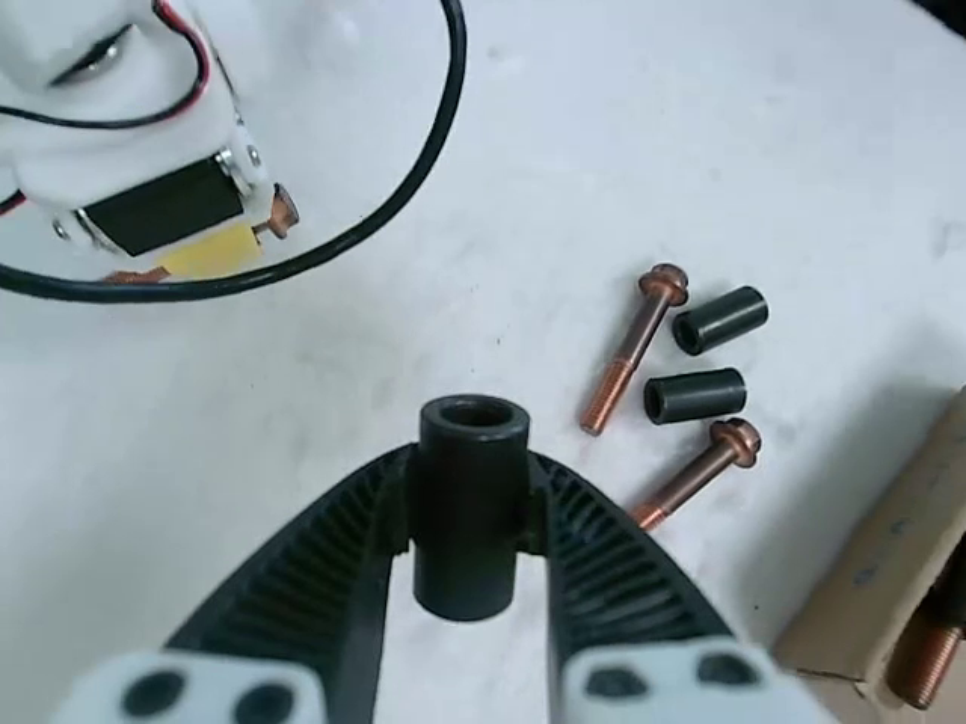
Could you tell me the width of the black sleeve? Use metres. Round it.
about 0.02 metres
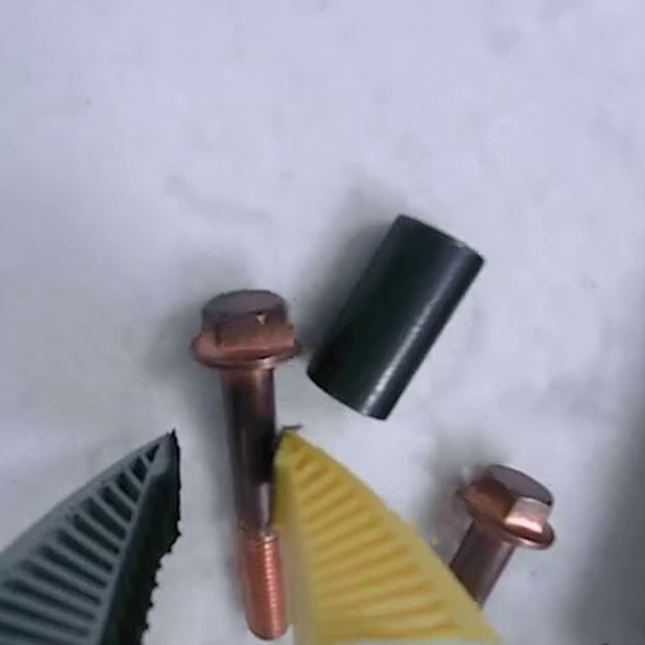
Could you tell me the width of the loose sleeve? Use metres. Round it.
about 0.02 metres
